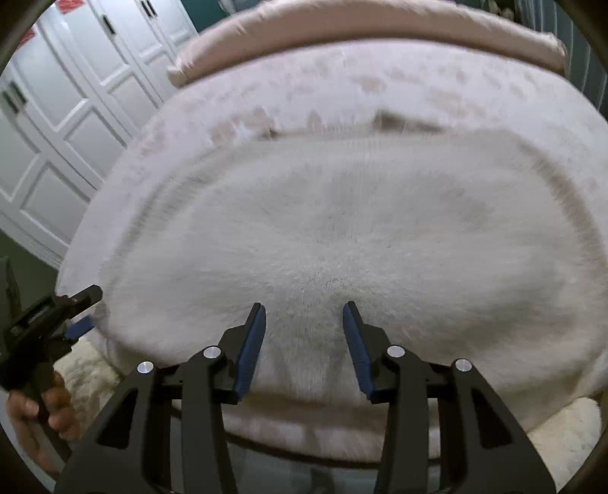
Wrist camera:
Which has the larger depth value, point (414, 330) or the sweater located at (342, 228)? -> the sweater located at (342, 228)
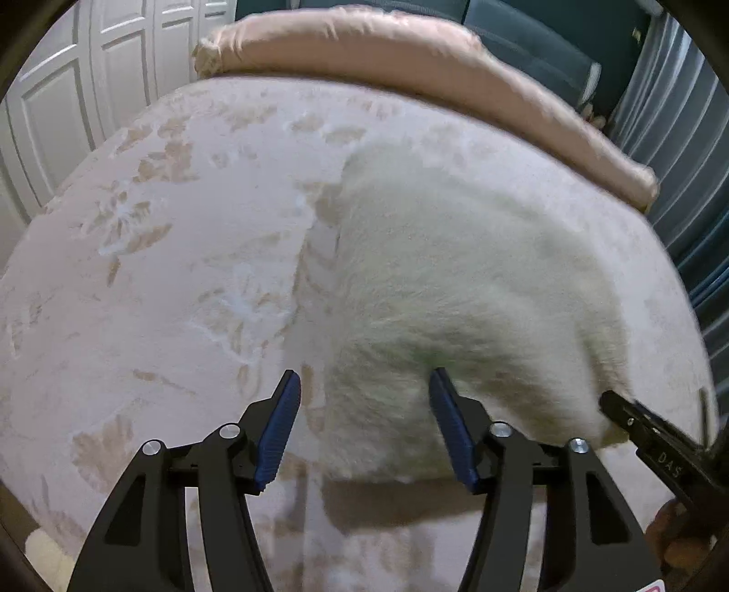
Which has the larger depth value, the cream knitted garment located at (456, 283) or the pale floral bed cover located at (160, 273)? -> the pale floral bed cover
